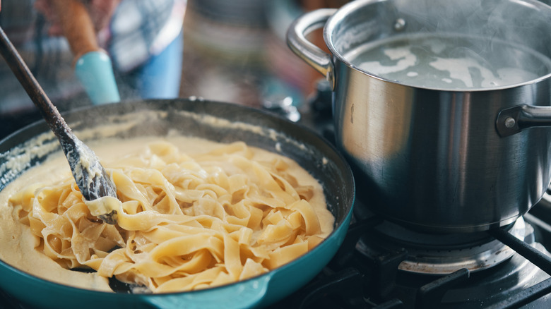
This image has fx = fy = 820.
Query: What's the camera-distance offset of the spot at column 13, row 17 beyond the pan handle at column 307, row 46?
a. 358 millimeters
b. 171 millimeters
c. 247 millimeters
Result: b
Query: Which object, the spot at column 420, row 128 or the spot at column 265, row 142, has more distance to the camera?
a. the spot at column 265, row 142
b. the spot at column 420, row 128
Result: a
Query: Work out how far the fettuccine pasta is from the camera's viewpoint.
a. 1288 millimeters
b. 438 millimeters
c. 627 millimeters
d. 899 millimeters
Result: c
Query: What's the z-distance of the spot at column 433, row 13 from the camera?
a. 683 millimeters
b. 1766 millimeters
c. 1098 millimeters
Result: a
